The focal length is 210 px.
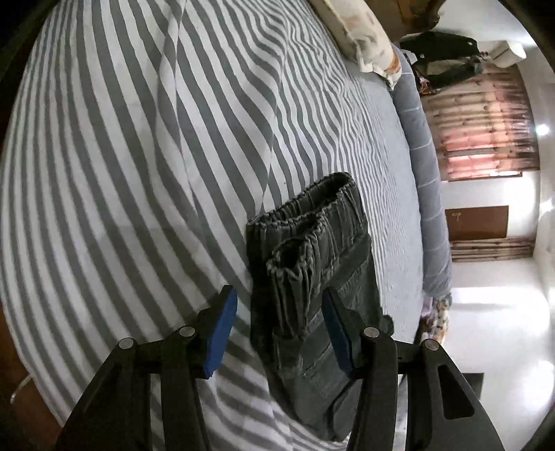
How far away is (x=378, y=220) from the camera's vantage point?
0.327 metres

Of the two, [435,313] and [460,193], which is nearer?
[435,313]

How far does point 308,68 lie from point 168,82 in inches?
7.25

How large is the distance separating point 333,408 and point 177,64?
408 mm

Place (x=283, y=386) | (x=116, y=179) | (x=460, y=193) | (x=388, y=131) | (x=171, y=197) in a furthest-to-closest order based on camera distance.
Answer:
1. (x=460, y=193)
2. (x=388, y=131)
3. (x=283, y=386)
4. (x=171, y=197)
5. (x=116, y=179)

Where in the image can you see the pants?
(312,249)

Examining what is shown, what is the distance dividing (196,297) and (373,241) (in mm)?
273

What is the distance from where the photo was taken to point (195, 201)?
0.107 m

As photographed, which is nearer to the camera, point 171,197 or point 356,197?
point 171,197

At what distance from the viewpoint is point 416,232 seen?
0.745 m

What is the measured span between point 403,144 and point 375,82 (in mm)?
312

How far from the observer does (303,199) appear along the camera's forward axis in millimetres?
173

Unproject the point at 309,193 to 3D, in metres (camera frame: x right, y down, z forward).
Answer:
(0.027, -0.034, 0.179)

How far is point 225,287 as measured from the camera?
10.8cm

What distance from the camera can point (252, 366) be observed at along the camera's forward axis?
0.417 feet

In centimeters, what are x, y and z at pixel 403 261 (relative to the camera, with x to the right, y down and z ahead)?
(34.3, 7.5, 51.0)

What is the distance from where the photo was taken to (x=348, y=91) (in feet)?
0.906

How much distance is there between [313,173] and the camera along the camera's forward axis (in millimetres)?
191
